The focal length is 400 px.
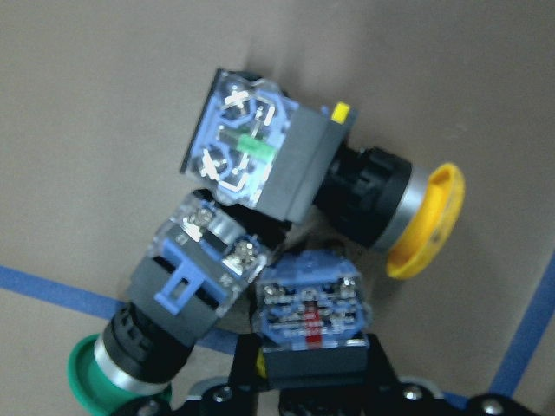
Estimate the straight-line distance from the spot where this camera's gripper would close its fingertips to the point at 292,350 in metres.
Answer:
0.037

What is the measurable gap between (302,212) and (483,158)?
6.9 cm

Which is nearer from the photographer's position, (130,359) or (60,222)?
(130,359)

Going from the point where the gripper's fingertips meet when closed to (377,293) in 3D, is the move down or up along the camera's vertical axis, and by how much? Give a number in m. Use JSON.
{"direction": "up", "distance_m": 0.026}

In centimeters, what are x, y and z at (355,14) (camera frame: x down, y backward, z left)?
(-6.3, -13.0, -2.4)

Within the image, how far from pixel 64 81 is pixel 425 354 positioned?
168 mm

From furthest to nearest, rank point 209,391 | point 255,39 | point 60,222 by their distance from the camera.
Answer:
point 60,222
point 255,39
point 209,391

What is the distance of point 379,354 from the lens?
138 millimetres

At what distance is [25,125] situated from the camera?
5.78 inches

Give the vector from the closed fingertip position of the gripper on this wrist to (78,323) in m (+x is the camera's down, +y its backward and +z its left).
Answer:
(-0.011, -0.004, 0.095)

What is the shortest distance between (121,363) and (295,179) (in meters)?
0.077

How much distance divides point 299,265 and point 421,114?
66mm

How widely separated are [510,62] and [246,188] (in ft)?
0.311

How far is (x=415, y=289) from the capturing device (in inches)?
5.90

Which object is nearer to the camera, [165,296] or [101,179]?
[165,296]

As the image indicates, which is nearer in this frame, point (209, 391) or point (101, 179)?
point (209, 391)

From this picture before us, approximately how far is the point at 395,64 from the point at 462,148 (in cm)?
3.7

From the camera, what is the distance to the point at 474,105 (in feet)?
0.438

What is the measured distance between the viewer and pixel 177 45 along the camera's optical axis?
136 millimetres

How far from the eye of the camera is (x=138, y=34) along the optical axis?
13.6cm

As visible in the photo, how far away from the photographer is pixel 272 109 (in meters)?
0.112

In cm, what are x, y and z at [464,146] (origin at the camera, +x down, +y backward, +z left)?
(-2.1, -13.7, -6.3)

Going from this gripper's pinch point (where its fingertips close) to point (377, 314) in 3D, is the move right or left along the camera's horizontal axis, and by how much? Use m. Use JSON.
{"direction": "right", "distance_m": 0.025}

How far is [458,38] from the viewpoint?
12.9 cm

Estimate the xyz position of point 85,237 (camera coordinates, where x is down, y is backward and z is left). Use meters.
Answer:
(0.011, -0.155, 0.076)

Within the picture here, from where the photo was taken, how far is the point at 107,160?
0.148 metres

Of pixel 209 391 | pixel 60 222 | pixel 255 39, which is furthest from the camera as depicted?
pixel 60 222
